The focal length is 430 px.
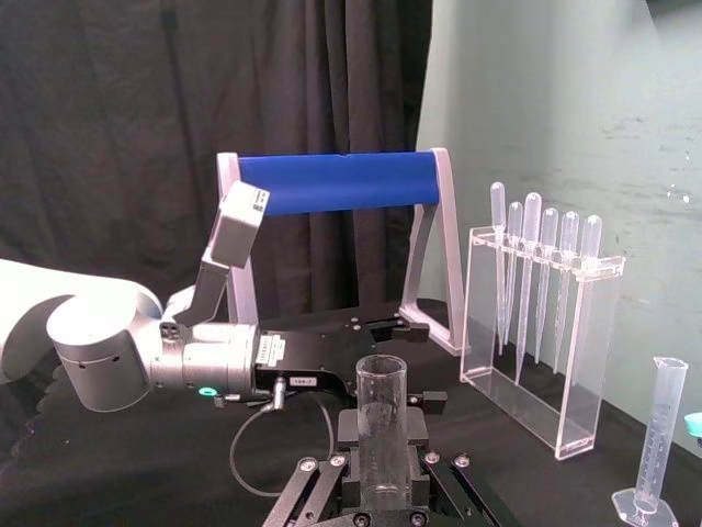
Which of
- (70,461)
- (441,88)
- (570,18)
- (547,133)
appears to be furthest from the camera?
(441,88)

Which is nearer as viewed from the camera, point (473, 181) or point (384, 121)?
point (384, 121)

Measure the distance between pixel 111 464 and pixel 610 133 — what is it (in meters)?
0.868

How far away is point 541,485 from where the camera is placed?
375 mm

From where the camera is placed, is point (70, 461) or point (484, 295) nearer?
point (70, 461)

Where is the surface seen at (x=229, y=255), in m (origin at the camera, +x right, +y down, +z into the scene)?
(-0.079, -0.010, 0.272)

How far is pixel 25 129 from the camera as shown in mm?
1004

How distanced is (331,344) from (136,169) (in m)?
0.936

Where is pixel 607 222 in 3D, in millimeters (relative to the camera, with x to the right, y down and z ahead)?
(455, -87, 775)

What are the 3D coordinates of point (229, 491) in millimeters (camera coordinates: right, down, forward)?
(-110, 194, 376)

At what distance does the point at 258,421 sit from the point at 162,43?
3.101 feet

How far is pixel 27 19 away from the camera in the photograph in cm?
94.9

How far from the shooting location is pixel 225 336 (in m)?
0.341

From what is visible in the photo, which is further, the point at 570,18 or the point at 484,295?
the point at 570,18

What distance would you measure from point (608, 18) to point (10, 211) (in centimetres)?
134.1

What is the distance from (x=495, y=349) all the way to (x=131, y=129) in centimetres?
97.9

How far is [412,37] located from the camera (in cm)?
104.8

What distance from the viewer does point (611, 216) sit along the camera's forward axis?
2.513 feet

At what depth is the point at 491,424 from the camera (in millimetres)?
457

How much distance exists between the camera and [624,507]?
34.6cm

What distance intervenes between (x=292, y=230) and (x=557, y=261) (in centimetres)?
80.5

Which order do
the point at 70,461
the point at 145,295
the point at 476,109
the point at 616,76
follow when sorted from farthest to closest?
the point at 476,109 → the point at 616,76 → the point at 70,461 → the point at 145,295

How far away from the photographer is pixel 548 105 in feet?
2.848
